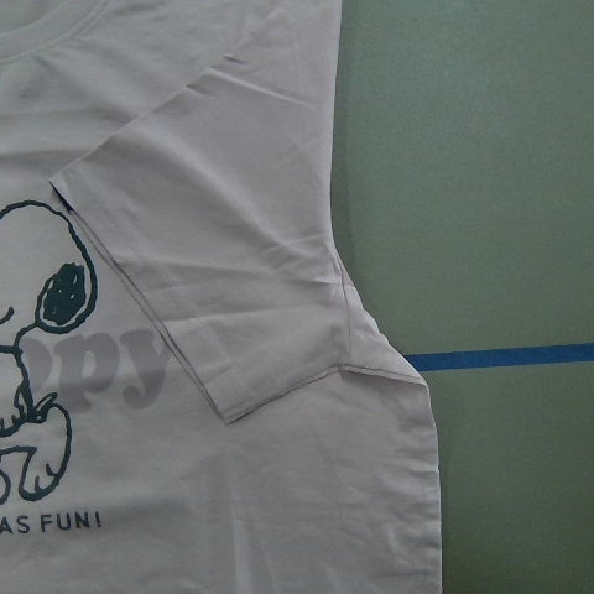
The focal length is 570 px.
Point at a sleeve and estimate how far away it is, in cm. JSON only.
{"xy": [204, 198], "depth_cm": 33.0}
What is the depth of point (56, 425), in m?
0.324
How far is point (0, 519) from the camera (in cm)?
32.1
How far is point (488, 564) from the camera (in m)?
0.317
